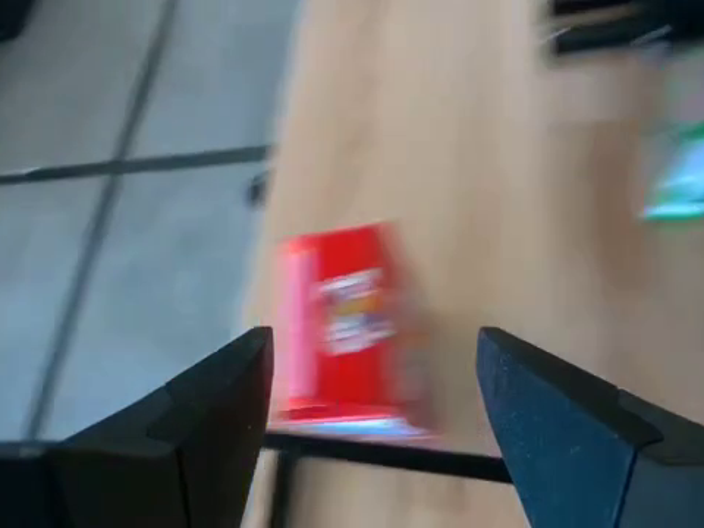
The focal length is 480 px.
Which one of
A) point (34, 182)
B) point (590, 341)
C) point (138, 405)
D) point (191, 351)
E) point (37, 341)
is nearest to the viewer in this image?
point (138, 405)

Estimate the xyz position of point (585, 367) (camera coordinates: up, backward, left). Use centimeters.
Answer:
(-8.3, -38.6, -18.9)

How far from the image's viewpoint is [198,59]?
2044 mm

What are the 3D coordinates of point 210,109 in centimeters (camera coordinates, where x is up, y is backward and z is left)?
(62.2, -189.3, 57.0)

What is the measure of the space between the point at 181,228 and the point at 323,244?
1.600m

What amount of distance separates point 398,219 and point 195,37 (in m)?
2.166

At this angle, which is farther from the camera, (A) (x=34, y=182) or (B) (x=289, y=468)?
(A) (x=34, y=182)

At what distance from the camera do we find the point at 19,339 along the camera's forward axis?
5.578 ft

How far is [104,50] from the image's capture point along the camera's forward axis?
2.281m

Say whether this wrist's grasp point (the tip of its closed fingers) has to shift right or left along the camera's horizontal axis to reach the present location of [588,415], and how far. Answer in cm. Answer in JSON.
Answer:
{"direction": "right", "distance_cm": 2.7}

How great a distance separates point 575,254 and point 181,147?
1.738 meters

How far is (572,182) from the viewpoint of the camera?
0.450 metres

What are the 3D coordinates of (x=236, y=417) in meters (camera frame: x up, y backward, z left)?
(-0.025, -0.077, 0.019)

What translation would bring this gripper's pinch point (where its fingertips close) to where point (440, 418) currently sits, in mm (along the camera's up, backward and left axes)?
(-66, -156, -42)

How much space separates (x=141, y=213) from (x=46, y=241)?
0.451 metres

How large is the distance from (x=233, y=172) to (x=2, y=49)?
1916mm

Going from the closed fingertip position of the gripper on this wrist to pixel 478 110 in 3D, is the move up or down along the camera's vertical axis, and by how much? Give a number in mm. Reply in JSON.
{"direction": "up", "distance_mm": 126}

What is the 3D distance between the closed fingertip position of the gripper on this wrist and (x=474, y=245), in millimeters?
208

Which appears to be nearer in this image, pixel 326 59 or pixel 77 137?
pixel 326 59

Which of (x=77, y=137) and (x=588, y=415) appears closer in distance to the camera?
(x=588, y=415)

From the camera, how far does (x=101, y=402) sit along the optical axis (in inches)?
59.25

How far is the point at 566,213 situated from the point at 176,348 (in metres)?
1.346

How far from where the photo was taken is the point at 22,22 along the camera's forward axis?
2.612m

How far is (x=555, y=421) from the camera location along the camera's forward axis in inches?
3.00

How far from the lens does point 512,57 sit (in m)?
0.341

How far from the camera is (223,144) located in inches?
70.70

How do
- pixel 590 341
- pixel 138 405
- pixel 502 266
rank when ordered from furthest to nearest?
pixel 590 341
pixel 502 266
pixel 138 405
